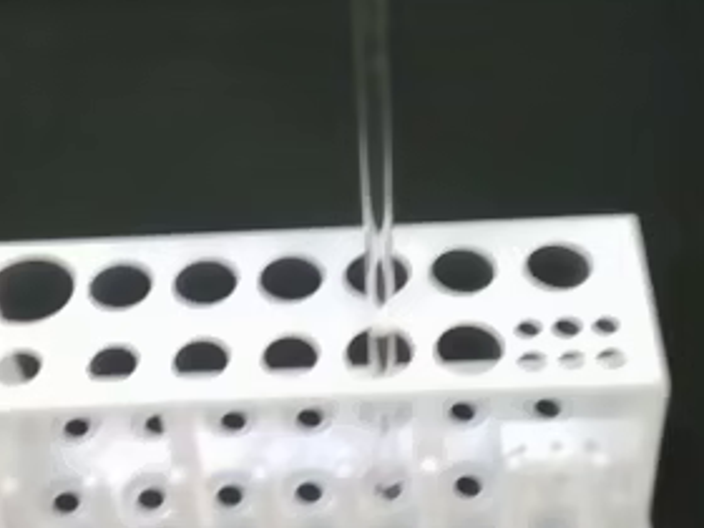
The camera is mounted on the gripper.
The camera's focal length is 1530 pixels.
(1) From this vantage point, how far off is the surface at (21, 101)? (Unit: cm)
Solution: 69.9 cm
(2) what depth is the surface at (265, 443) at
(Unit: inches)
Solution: 21.8 in
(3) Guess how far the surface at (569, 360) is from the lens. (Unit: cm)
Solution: 48.1 cm
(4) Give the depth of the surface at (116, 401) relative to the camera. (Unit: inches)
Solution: 18.8 in
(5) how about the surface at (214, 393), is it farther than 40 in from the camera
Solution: no
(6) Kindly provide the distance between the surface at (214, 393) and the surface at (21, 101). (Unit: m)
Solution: 0.272 m
